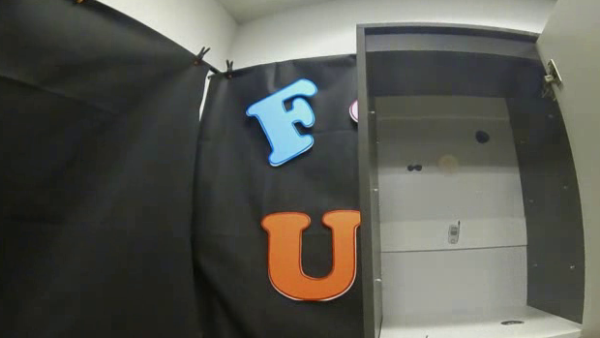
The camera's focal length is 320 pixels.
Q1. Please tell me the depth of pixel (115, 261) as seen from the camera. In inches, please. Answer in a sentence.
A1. The distance between the camera and pixel (115, 261) comes out to 27.9 in.

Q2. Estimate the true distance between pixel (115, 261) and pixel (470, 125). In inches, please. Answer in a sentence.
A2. The vector from pixel (115, 261) to pixel (470, 125) has a length of 39.1 in.

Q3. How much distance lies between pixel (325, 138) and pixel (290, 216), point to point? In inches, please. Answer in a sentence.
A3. The segment joining pixel (325, 138) and pixel (290, 216) has a length of 12.0 in.

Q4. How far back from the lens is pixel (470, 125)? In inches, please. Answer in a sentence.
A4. From the viewpoint of this photo, pixel (470, 125) is 25.9 in away.

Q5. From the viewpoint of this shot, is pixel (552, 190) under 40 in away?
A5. yes

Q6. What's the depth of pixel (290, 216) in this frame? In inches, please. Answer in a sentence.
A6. Relative to the camera, pixel (290, 216) sits at a depth of 35.2 in.

